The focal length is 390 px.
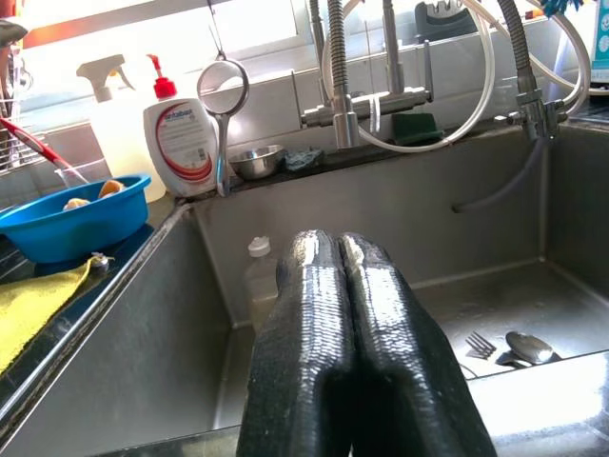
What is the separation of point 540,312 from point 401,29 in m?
0.47

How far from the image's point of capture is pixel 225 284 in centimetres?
58.8

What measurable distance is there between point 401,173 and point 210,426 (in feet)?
1.36

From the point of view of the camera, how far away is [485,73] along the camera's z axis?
1.826 ft

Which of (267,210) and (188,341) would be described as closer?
(188,341)

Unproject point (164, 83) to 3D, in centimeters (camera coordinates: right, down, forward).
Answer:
(-19.5, -19.4, 51.1)

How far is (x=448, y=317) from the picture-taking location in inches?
21.57

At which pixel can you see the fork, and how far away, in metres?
(481, 343), 0.491 metres

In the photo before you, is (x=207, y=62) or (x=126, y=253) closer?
(x=126, y=253)

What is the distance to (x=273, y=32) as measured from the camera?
2.045 feet

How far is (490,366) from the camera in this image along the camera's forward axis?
453 millimetres

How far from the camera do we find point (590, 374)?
142 mm

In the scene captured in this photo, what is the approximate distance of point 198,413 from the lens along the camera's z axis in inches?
16.18

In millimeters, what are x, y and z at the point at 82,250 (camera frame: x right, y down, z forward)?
(-233, 26, 387)

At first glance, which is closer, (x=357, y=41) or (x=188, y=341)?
(x=188, y=341)

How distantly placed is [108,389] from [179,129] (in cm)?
35.2

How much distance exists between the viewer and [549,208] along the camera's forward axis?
56.5 cm

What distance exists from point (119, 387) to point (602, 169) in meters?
0.56
